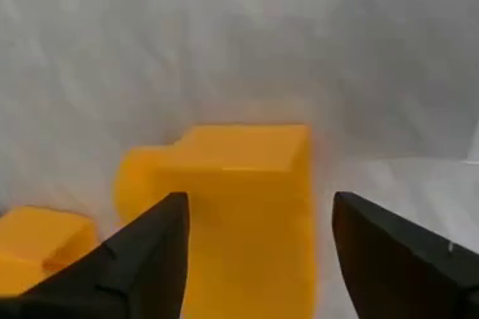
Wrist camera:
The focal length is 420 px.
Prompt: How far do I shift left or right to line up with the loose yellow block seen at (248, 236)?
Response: 0.3cm to the left

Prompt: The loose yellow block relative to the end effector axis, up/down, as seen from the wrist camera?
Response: 0.9cm down

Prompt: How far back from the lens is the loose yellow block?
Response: 11.5cm

